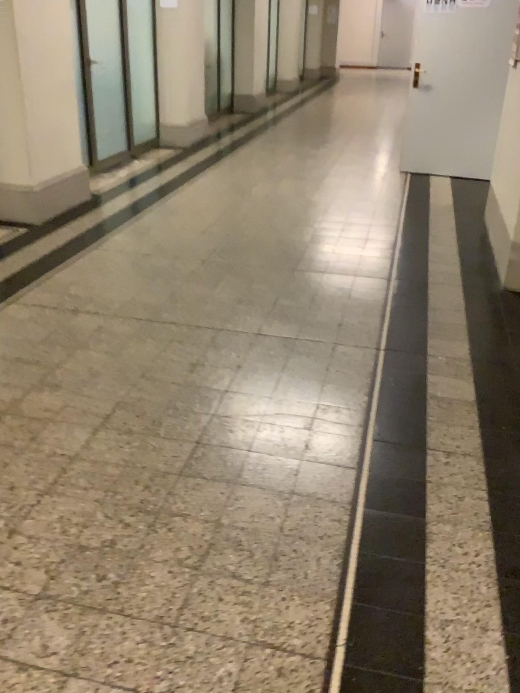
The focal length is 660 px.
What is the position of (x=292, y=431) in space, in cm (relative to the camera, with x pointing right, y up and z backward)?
(13, -33, -261)

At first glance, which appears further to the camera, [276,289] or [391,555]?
[276,289]

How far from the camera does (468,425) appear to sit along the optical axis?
8.81 feet

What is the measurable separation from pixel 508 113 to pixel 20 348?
367 centimetres

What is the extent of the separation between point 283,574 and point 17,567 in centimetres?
77

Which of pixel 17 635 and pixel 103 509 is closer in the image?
pixel 17 635

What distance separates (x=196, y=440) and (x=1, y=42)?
3.46 meters

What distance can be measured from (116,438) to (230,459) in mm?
458

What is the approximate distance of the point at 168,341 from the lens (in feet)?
10.7

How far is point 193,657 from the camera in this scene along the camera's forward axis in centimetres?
169

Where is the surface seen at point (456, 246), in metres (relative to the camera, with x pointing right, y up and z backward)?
(1.40, 0.72, -4.72)

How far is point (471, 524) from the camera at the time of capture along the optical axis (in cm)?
216

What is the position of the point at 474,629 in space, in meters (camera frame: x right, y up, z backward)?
(0.57, -0.75, -1.79)

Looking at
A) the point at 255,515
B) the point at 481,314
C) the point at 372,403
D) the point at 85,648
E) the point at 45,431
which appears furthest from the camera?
the point at 481,314

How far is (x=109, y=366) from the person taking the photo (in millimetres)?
3039

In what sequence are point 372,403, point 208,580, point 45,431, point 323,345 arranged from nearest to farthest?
point 208,580
point 45,431
point 372,403
point 323,345

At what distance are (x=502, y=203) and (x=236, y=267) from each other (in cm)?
187

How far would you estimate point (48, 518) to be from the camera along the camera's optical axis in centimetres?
213

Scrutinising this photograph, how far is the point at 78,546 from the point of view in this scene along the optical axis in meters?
2.02

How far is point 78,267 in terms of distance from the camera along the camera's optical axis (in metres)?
4.20

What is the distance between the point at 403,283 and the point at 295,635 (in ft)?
8.88

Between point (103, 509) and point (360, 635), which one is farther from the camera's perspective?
point (103, 509)

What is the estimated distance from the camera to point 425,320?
359 cm
